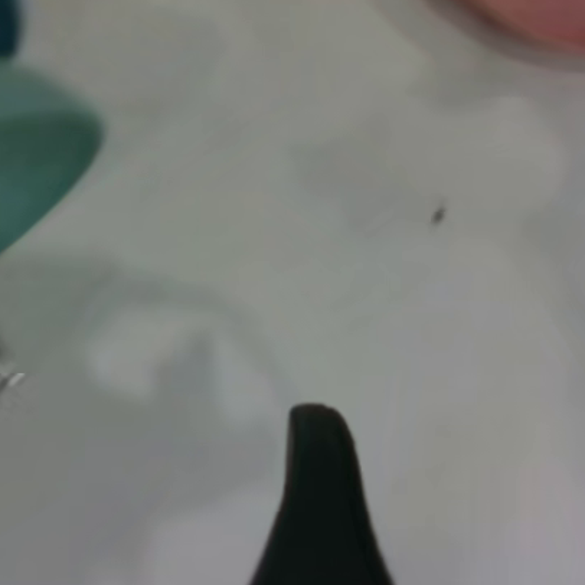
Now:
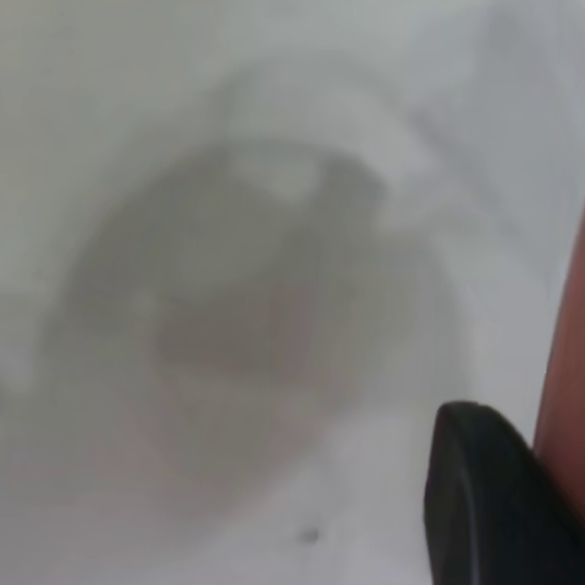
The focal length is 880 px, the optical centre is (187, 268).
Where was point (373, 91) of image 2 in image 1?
out of view
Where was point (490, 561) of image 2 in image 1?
on the gripper
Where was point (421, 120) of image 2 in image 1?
out of view
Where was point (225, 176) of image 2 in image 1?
out of view
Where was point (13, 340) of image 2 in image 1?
[185, 63]
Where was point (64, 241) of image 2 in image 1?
out of view
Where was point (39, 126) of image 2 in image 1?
out of view
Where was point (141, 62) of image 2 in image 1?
out of view
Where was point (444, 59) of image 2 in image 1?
out of view
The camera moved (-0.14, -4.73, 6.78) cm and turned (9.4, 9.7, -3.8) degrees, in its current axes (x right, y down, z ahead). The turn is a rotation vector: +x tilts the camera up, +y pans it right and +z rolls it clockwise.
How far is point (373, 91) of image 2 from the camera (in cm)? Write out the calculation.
Match in image 1: out of view, so can't triangulate
Depth ≈ 34.7 cm
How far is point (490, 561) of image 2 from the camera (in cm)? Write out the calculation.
Match in image 1: it moves with the camera, so can't triangulate
Depth ≈ 8.7 cm
